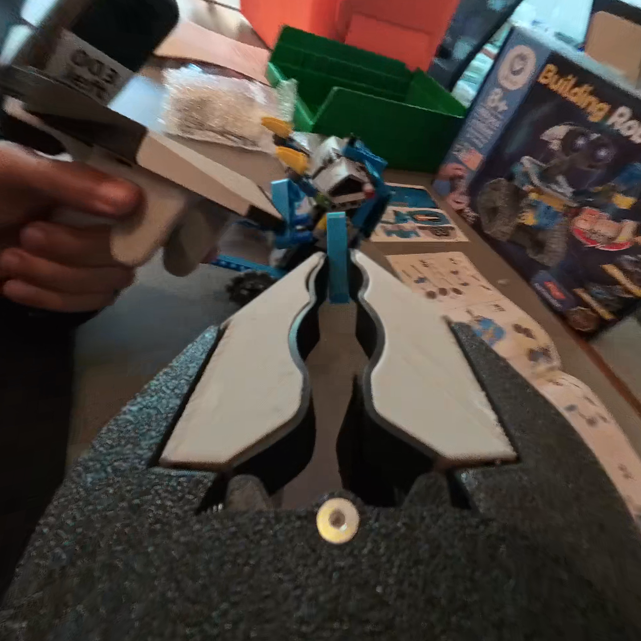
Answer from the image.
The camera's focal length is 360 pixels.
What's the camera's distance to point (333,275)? Point (333,275) lies at roughly 14.6 cm from the camera.
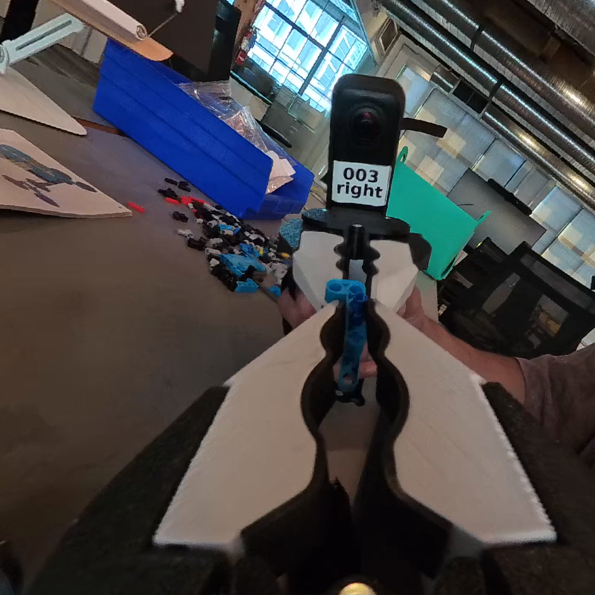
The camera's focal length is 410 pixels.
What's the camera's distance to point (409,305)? Point (409,305) lies at roughly 27.7 cm from the camera.
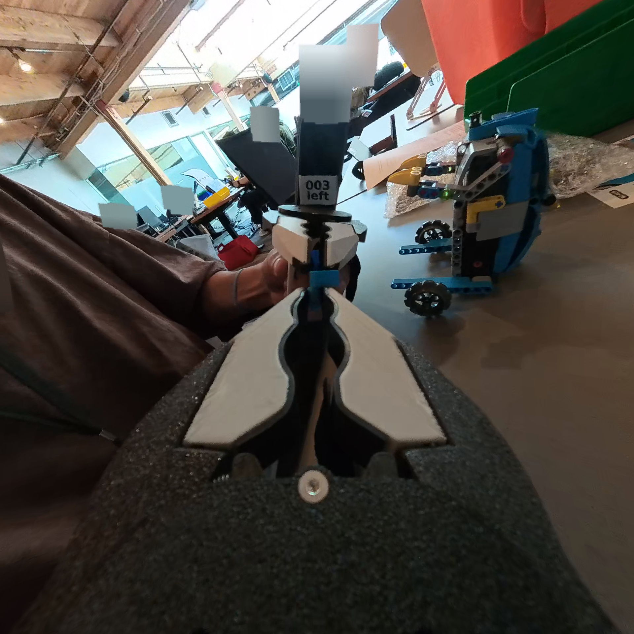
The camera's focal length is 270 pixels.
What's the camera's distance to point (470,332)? Point (470,332) lies at roughly 22.2 cm from the camera.
